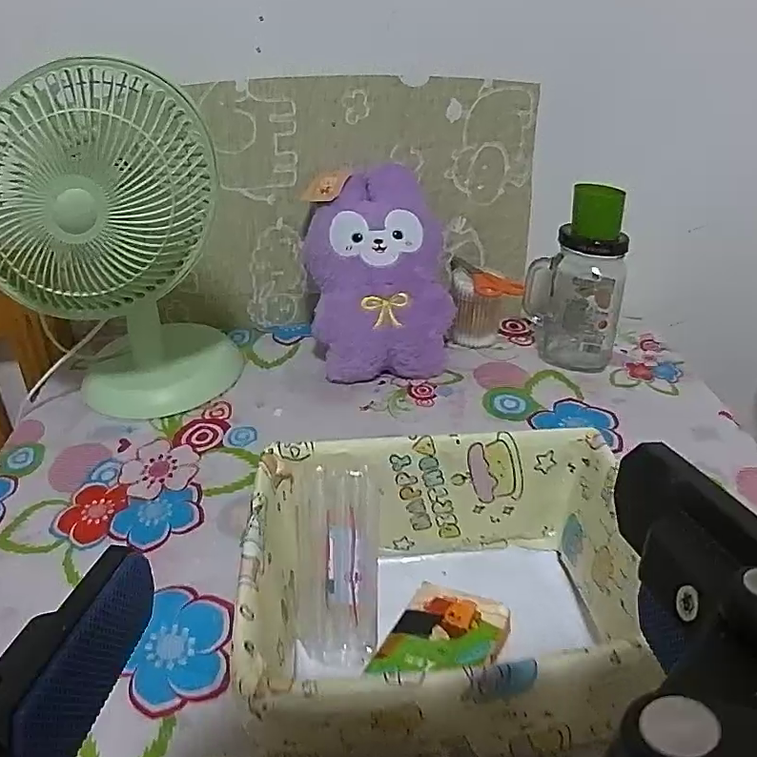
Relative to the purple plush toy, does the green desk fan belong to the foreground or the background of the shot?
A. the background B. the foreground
B

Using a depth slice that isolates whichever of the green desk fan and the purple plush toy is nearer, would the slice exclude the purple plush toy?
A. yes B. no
A

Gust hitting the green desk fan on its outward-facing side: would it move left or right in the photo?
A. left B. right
B

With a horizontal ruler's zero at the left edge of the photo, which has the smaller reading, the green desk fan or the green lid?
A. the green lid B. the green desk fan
B

